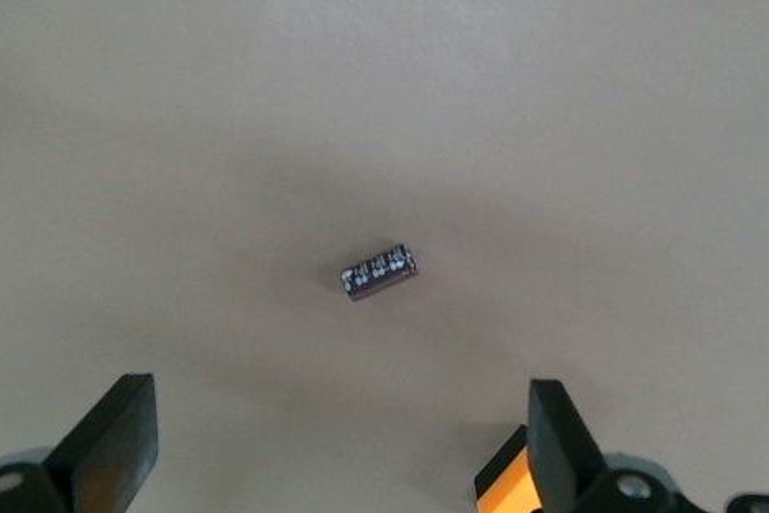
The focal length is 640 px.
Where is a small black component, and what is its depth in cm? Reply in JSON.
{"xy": [377, 270], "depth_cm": 55.2}
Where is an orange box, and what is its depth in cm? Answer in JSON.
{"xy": [503, 497], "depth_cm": 54.3}
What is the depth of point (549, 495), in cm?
12.8
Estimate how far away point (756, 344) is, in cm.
57.9
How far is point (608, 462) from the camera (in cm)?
11.7
